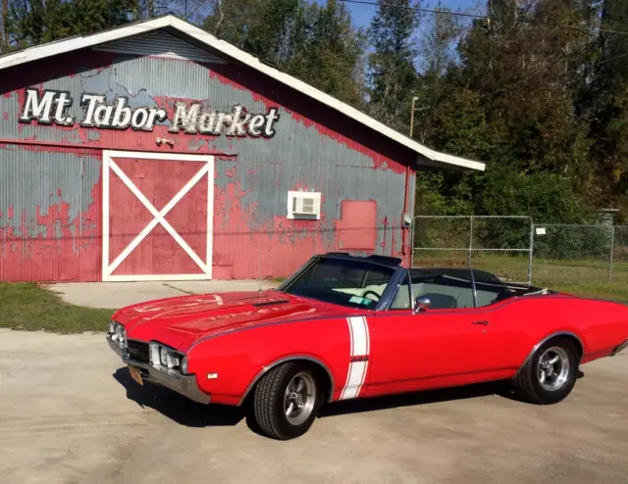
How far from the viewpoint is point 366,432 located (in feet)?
17.6

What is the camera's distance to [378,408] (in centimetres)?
604

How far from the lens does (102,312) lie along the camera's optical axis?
34.3 ft

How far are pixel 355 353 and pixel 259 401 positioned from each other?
34.0 inches

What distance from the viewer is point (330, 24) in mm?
49375

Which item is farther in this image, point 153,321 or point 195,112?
point 195,112

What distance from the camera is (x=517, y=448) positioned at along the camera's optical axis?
516 centimetres

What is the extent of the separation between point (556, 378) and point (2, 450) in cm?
501

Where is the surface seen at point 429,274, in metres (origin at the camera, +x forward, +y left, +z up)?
(6.32, -1.11, -0.32)

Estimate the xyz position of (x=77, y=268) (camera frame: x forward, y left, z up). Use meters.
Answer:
(14.08, 5.08, -0.58)

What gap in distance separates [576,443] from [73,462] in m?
3.88

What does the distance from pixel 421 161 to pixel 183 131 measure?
6204 millimetres

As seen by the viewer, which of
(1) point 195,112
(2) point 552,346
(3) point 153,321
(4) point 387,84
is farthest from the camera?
(4) point 387,84

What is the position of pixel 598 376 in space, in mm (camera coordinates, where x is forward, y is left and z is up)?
(7828, -3384, -1607)

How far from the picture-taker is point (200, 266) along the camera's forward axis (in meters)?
15.1

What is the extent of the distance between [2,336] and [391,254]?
10342 mm

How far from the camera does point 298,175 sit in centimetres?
1580

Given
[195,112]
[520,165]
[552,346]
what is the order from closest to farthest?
[552,346]
[195,112]
[520,165]

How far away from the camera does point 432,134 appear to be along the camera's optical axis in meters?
40.9

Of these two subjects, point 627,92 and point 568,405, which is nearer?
point 568,405

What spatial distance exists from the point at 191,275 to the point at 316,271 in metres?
9.09

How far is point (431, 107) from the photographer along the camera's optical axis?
4206cm
